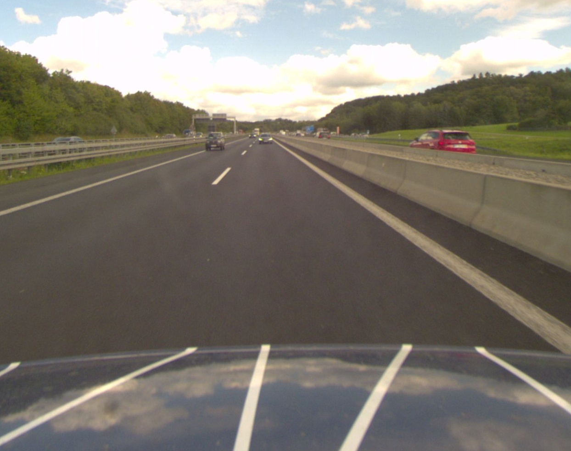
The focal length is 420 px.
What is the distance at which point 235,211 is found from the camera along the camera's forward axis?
903cm

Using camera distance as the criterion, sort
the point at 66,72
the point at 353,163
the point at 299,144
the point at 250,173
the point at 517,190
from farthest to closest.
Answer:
the point at 66,72 → the point at 299,144 → the point at 250,173 → the point at 353,163 → the point at 517,190

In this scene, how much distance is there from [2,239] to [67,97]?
72.2m

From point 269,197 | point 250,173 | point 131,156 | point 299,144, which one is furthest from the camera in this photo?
point 299,144

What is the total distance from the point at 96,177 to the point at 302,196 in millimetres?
9823

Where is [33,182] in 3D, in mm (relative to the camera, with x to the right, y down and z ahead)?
(-9377, -1577, 15018)

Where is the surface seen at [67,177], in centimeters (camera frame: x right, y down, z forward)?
(-892, -194, 1656)

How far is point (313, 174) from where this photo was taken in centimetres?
1538

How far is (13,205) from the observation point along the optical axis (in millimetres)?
10194

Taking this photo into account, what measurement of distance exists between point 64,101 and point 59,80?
405cm

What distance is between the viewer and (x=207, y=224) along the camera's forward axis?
309 inches

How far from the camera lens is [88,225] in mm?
7961

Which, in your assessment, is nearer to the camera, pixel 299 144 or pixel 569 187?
pixel 569 187

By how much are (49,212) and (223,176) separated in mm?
7163

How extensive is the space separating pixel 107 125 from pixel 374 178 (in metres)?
75.6

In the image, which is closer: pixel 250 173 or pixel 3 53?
pixel 250 173

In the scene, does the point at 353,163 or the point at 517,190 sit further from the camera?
the point at 353,163

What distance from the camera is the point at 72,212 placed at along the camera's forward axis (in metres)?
9.32

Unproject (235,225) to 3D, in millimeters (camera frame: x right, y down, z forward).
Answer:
(-934, -43, 7713)

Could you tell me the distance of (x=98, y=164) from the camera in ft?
73.2

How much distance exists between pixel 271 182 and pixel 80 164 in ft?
44.8

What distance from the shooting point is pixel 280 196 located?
1089cm

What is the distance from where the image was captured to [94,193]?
1188 centimetres
